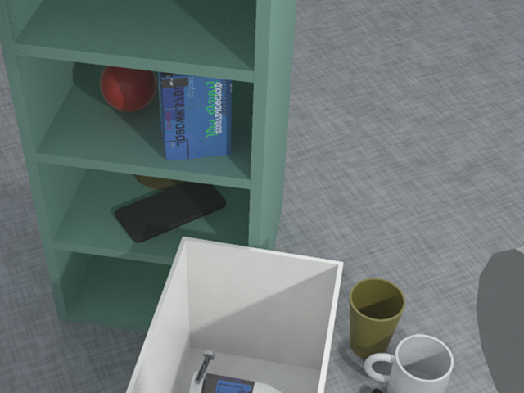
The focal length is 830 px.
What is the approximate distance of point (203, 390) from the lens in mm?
1075

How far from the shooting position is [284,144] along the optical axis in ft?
4.101

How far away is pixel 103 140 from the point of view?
1.009m

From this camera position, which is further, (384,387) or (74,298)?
(74,298)

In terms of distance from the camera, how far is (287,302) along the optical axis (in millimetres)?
1069

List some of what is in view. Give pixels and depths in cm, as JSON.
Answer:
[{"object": "cup", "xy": [376, 306], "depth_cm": 117.8}, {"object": "mug", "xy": [418, 363], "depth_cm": 114.5}]

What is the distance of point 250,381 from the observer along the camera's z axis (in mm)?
1087

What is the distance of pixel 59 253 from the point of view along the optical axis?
1.126 metres

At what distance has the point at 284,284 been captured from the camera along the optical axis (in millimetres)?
1047

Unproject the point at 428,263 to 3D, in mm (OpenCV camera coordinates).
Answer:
(262, 105, 1312)

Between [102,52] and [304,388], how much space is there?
53.3 cm

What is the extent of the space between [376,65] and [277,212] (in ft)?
1.856

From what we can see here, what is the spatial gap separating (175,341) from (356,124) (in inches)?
26.20

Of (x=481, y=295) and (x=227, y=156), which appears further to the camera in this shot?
(x=227, y=156)

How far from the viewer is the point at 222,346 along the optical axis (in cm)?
115.8

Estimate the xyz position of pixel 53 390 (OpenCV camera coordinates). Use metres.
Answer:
(-0.279, 0.261, 1.117)

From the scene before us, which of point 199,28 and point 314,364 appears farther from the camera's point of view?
point 314,364

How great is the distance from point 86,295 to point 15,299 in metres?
0.106
